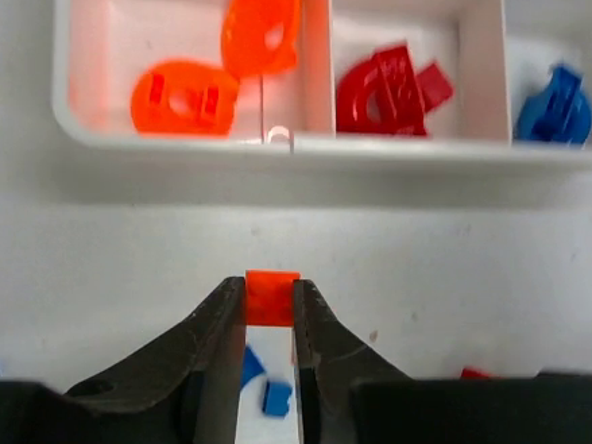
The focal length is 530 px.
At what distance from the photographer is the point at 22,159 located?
23.0cm

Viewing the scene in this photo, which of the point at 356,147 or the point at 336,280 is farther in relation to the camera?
the point at 336,280

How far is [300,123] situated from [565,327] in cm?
18.5

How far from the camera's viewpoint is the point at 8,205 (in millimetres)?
227

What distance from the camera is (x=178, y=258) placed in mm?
242

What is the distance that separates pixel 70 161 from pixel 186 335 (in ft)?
0.540

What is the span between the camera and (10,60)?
9.18 inches

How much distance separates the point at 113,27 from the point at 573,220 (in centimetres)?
26.3

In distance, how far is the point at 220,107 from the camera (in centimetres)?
23.9

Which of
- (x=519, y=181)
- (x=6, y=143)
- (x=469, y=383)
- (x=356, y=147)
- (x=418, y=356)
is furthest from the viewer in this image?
(x=519, y=181)

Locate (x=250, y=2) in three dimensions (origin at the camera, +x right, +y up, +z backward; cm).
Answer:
(-2.1, 10.3, -24.8)

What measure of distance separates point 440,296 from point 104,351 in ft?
0.544

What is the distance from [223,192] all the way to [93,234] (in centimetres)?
6.1

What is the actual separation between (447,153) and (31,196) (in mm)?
177

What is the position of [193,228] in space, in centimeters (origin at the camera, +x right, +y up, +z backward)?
(-4.8, -0.3, -24.5)

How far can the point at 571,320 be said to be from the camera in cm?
29.1

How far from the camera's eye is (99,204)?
23.6 cm

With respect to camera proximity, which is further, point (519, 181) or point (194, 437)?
point (519, 181)

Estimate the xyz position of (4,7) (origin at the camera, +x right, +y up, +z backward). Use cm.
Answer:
(-13.0, 9.5, -23.5)

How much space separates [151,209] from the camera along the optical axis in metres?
0.242

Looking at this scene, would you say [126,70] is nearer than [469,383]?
No

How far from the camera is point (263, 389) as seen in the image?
246 millimetres

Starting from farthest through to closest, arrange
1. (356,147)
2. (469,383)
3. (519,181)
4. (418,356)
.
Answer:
(519,181)
(418,356)
(356,147)
(469,383)
